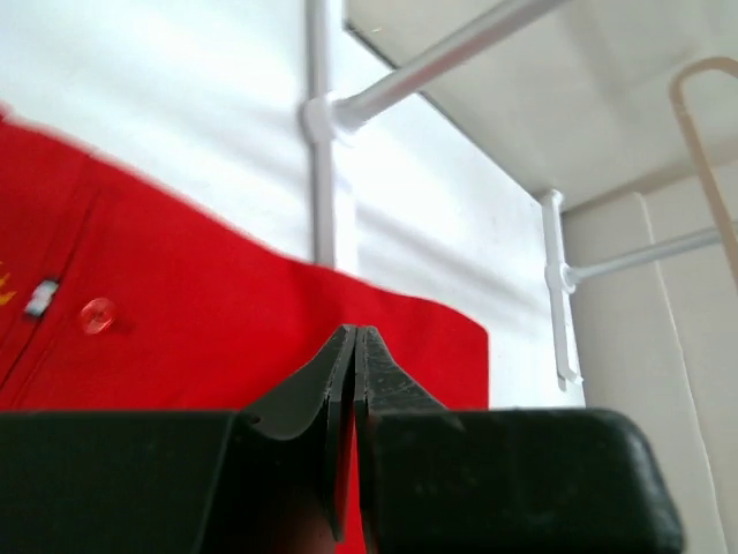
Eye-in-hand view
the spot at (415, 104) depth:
0.587 metres
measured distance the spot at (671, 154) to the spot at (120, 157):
0.853 metres
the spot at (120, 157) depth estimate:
0.280 metres
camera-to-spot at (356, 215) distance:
0.438 metres
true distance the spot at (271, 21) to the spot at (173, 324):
0.324 metres
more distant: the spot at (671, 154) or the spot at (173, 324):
The spot at (671, 154)
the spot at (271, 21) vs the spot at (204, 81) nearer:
The spot at (204, 81)
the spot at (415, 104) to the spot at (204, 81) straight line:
0.315 metres
